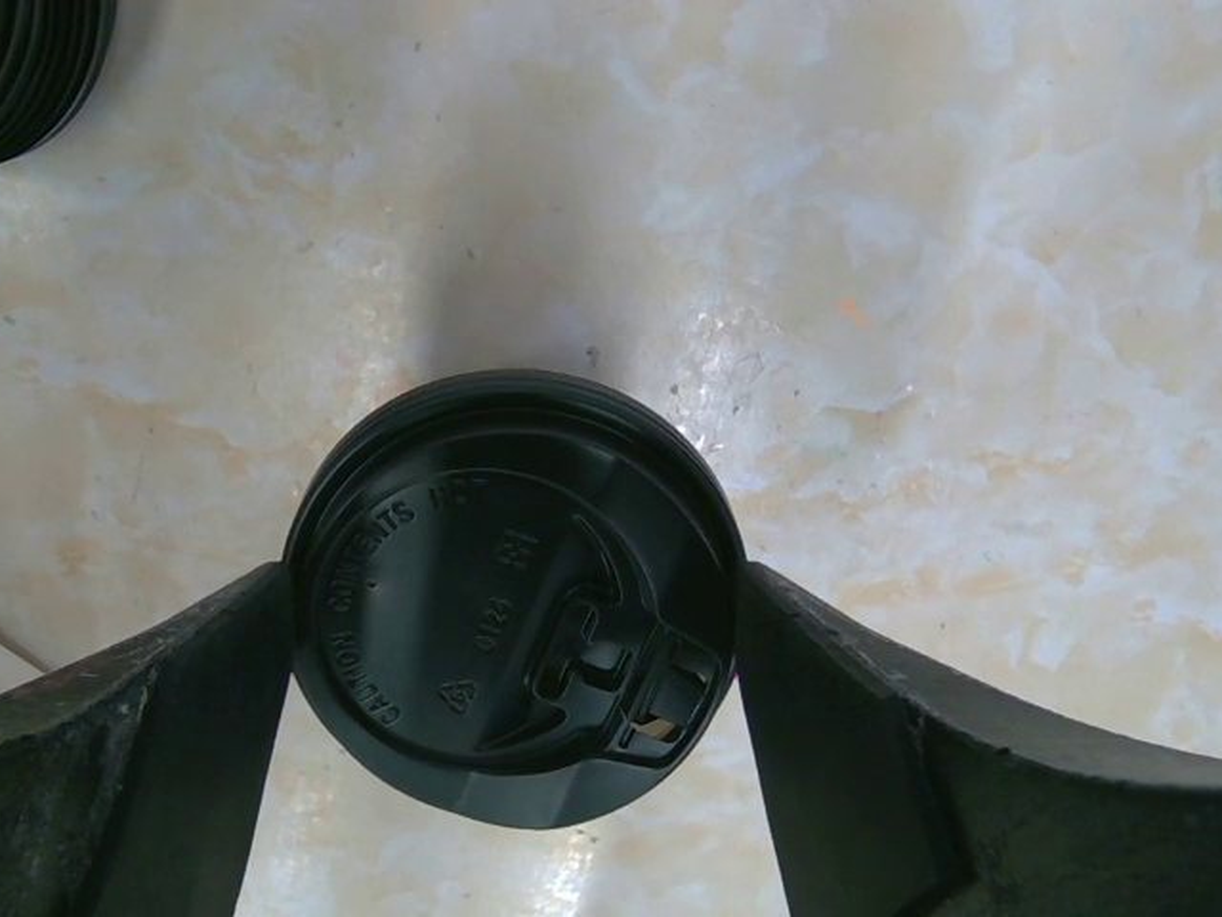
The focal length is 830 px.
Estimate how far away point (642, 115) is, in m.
0.219
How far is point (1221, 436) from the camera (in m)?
0.246
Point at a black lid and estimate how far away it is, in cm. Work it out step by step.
Position in the image: (514, 545)
Edges: (492, 823), (528, 373)
Size in pixels = √((528 - 492)² + (823 - 373)²) = 451 px
Real size ≈ 8.3 cm
Distance = focal length × real size / size in pixels = 830 × 8.3 / 451 = 15.3 cm
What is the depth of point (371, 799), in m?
0.280
